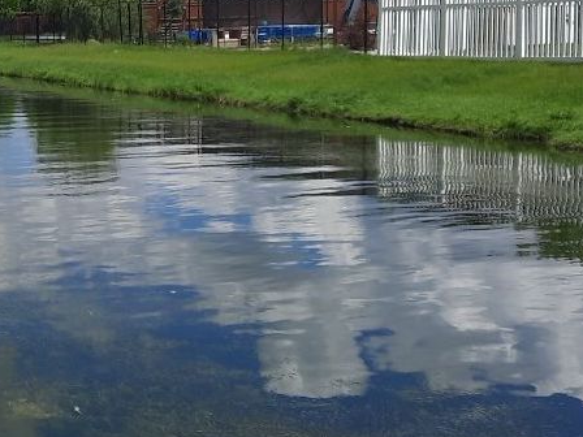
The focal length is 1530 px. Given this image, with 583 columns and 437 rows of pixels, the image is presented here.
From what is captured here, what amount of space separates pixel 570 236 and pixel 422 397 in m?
5.42

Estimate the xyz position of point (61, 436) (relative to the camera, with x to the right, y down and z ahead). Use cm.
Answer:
(-109, 103, 719)

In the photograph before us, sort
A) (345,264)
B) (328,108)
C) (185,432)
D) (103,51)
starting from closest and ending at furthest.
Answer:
(185,432) → (345,264) → (328,108) → (103,51)

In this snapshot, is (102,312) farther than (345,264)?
No

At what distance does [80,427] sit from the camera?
7.33 meters

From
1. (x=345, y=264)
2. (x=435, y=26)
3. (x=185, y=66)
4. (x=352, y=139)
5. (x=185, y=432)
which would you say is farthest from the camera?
(x=185, y=66)

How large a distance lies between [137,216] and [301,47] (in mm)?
31171

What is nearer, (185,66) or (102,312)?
(102,312)

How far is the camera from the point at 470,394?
26.2ft

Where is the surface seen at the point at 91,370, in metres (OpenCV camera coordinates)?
(-1.10, 0.84, 8.38)

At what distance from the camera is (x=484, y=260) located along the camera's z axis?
11.8 m

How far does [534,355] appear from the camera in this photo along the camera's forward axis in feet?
29.0

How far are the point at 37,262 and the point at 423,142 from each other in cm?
1101

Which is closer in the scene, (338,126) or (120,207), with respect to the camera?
(120,207)

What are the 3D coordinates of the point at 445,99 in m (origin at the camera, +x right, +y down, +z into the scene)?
(2.55, -1.98, 25.74)

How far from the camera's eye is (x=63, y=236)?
12976mm

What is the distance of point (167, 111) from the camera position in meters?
30.1

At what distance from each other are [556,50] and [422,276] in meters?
18.7

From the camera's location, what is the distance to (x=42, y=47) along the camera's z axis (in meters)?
58.5

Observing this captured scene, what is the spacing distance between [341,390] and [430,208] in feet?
22.6

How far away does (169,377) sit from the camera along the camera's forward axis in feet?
27.1

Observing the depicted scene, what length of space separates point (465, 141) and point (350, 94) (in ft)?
21.0

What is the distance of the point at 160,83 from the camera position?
3606cm
